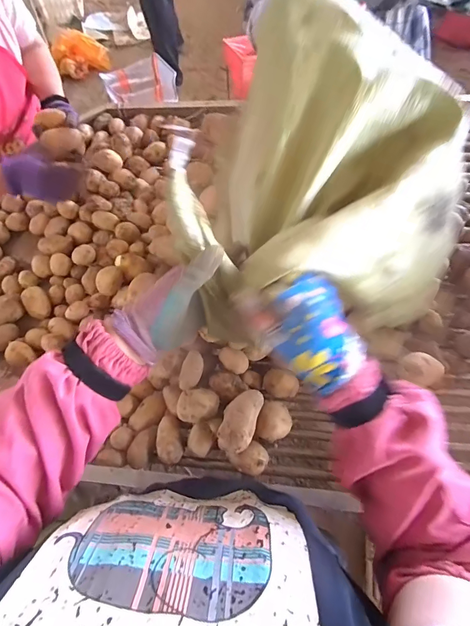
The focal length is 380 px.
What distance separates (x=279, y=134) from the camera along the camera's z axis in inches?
18.16

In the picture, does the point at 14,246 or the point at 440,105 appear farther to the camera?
the point at 14,246

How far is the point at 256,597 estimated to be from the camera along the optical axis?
0.854 ft

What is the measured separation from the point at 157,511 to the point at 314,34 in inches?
22.90

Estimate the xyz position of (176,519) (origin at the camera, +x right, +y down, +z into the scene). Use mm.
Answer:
(-51, 179, 325)

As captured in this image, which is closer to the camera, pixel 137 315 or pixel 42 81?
pixel 137 315

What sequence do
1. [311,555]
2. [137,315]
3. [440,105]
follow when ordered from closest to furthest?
[311,555]
[137,315]
[440,105]

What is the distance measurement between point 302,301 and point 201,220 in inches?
4.88

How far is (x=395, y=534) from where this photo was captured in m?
0.334

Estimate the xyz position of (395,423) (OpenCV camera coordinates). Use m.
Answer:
(0.141, 0.097, 0.332)

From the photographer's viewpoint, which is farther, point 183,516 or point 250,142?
point 250,142

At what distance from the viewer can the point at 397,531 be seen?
0.333m

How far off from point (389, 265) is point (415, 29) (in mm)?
881

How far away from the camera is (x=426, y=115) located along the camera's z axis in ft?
1.534

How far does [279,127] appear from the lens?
1.518 feet

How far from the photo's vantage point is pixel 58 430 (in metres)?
0.348

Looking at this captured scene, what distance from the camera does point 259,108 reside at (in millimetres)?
476

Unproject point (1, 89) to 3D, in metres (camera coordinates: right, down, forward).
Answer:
(-0.536, -0.513, 0.863)

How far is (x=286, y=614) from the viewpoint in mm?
252

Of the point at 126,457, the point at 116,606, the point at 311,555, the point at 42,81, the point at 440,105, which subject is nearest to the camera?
the point at 116,606

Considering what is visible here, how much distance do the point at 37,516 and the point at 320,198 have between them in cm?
45.7

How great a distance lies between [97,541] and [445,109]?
22.96 inches

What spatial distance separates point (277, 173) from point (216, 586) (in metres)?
0.418
